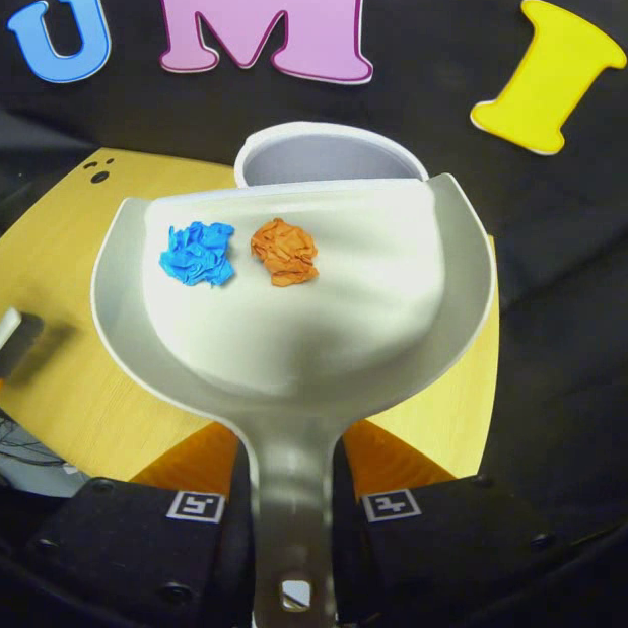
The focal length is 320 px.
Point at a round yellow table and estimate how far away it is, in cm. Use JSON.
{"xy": [64, 374], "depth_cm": 29.1}
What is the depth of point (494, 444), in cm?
28.0
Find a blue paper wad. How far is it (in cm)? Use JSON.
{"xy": [197, 253], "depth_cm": 16.4}
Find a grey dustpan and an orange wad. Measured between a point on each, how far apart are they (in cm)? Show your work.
Grey dustpan: pixel (338, 303), depth ≈ 15.4 cm
Orange wad: pixel (285, 251), depth ≈ 16.0 cm
Gap across the image ≈ 3.9 cm
Depth gap = 16.0 - 15.4 = 0.6 cm
Distance = √(gap across the image² + depth gap²) = √(3.9² + 0.6²) = 3.9 cm
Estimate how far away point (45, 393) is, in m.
0.273
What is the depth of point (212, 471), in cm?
8.5
